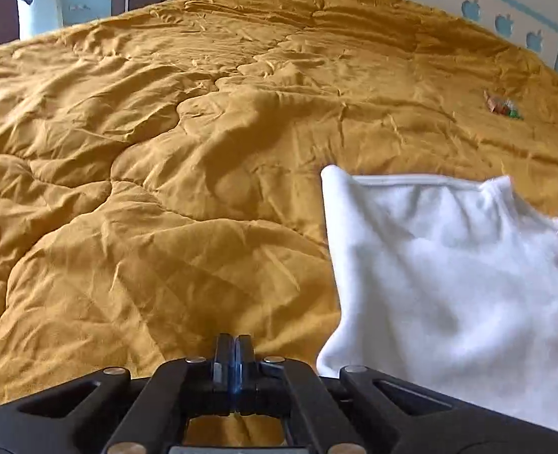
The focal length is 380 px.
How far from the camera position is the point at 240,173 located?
0.857 ft

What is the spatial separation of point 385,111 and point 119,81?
0.301m

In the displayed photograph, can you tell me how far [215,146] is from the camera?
0.890 ft

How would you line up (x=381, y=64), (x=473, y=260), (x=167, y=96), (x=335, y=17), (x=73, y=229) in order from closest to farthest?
(x=73, y=229) < (x=473, y=260) < (x=167, y=96) < (x=381, y=64) < (x=335, y=17)

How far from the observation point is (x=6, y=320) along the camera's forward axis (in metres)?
0.132

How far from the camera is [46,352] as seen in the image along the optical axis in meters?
0.123

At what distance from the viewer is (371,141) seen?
0.351m

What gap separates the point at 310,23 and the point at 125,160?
3.728ft

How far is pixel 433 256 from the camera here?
232 millimetres

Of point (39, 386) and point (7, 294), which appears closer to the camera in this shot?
point (39, 386)

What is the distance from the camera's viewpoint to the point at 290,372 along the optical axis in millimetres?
95

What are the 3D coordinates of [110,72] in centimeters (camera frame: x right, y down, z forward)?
(-21.0, -20.3, 42.0)

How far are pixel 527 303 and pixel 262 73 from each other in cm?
46.3

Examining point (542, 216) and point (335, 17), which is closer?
point (542, 216)

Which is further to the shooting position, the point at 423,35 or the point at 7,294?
the point at 423,35

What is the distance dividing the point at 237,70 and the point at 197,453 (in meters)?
0.555

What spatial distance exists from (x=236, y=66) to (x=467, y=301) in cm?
49.5

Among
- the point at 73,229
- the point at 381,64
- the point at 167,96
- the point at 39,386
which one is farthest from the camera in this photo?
the point at 381,64

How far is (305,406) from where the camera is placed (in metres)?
0.075

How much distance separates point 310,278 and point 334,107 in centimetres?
25.4

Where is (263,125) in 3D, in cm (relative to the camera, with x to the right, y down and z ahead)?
(-1.2, -8.8, 31.8)

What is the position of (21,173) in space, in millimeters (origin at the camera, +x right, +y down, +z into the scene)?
(-175, -40, 214)

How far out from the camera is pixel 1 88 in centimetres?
33.7
